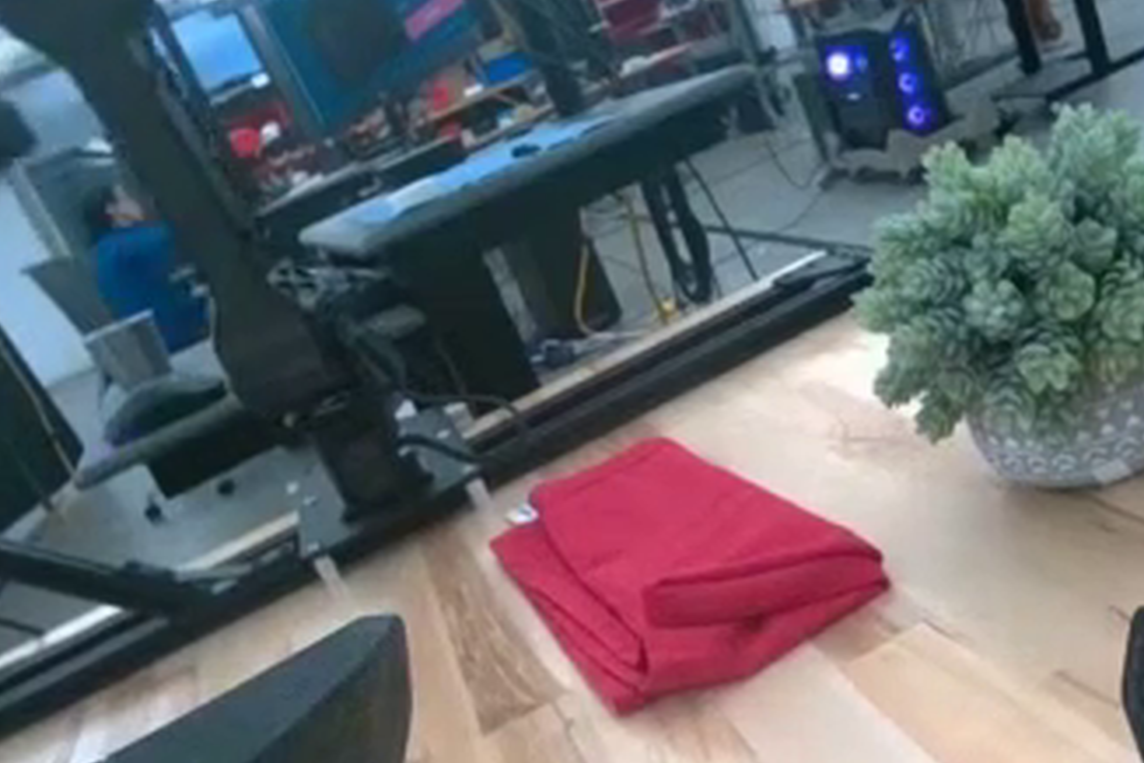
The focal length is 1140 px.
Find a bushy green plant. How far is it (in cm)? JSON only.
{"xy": [1044, 295], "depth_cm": 40.1}
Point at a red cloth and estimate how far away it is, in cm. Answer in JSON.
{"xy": [732, 568], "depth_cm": 46.8}
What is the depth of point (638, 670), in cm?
46.2
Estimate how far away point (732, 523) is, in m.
0.55
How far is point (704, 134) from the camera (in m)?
1.26
